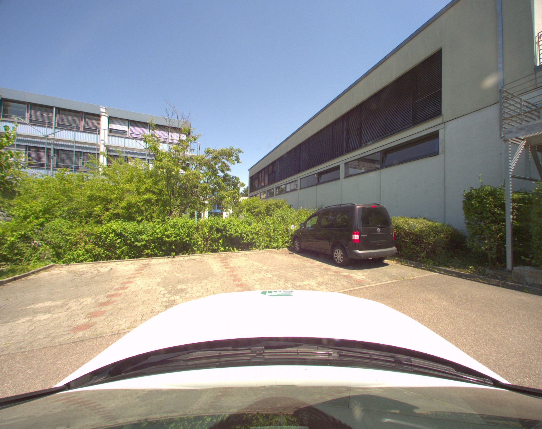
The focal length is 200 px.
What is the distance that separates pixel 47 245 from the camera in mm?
6637

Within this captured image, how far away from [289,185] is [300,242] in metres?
13.5

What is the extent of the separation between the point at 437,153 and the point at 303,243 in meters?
6.38

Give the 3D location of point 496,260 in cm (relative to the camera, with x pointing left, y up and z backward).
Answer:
(-586, -124, -537)

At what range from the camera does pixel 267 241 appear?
364 inches

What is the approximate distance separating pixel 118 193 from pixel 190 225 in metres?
2.84

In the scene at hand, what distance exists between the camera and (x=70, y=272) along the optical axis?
5667mm

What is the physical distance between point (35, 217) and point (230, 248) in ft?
23.4

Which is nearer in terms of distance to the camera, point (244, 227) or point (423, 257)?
point (423, 257)

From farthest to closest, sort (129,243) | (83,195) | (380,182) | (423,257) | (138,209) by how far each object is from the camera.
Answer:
(380,182)
(83,195)
(138,209)
(129,243)
(423,257)

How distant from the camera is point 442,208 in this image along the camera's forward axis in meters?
7.84

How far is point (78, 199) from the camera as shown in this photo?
7926mm

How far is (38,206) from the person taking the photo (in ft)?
24.2

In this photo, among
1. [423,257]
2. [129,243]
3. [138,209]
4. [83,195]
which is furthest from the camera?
[83,195]

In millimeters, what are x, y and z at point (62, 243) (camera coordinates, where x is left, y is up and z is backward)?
(6871, -950, -6559)

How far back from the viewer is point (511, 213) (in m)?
5.02

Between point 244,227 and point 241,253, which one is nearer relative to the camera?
point 241,253

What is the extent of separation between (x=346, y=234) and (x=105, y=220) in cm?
848

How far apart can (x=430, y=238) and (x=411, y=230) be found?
1.79 ft

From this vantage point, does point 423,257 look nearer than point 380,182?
Yes

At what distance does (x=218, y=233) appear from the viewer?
8.56 metres

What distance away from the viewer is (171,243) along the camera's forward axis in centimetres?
791

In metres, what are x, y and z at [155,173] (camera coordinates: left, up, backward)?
(5.16, 1.67, -8.74)
